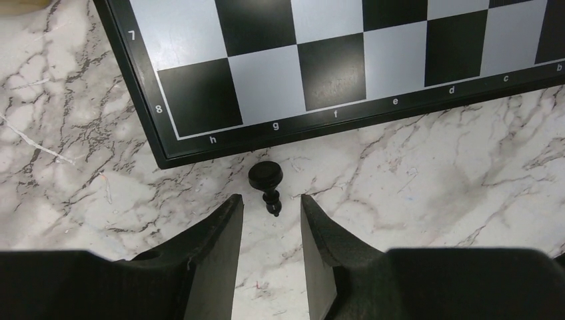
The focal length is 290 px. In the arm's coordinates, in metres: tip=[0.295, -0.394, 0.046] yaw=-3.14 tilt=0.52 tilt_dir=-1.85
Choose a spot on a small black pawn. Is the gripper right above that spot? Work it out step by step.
Small black pawn: at (265, 173)
Where the gripper would land: (268, 188)
Error right in the picture ≈ -0.001 m
Error up in the picture ≈ 0.007 m
Picture right, in the arm's axes = (cos(yaw), sin(yaw)) = (cos(-3.14), sin(-3.14)) = (-1.000, -0.002)
Picture up, in the arm's axes = (-sin(yaw), cos(yaw)) = (0.002, -1.000)
Move = error right × picture right + error up × picture up = -0.001 × (-1.000, -0.002) + 0.007 × (0.002, -1.000) = (0.001, -0.007) m
New position = tip + move = (0.295, -0.394) + (0.001, -0.007) = (0.296, -0.401) m
Distance to move = √(0.001² + (-0.007)²) = 0.007 m
Lined up (within 0.02 m)? 0.007 < 0.02, so yes
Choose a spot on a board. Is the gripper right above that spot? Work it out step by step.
Board: at (256, 73)
Where the gripper would land: (268, 188)
Error right in the picture ≈ -0.005 m
Error up in the picture ≈ 0.061 m
Picture right, in the arm's axes = (cos(yaw), sin(yaw)) = (cos(-3.14), sin(-3.14)) = (-1.000, -0.002)
Picture up, in the arm's axes = (-sin(yaw), cos(yaw)) = (0.002, -1.000)
Move = error right × picture right + error up × picture up = -0.005 × (-1.000, -0.002) + 0.061 × (0.002, -1.000) = (0.005, -0.061) m
New position = tip + move = (0.295, -0.394) + (0.005, -0.061) = (0.300, -0.455) m
Distance to move = √(0.005² + (-0.061)²) = 0.061 m
Lined up (within 0.02 m)? 0.061 ≥ 0.02, so no
